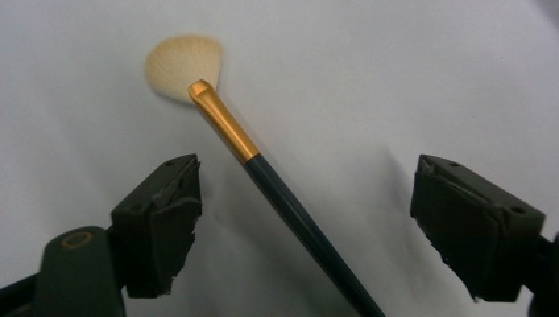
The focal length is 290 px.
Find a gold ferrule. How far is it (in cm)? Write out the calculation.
Pixel: (205, 95)
Endpoints: (195, 83), (250, 158)
Apparent size = sqrt((250 - 195)^2 + (158 - 83)^2) = 93 px
True size: about 3.5 cm
Distance from the camera = focal length * true size / apparent size = 290 * 3.5 / 93 = 10.9 cm
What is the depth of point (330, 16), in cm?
11.4
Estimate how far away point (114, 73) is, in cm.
11.4
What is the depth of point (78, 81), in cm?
11.4
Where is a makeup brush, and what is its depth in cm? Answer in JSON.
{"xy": [183, 62], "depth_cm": 11.0}
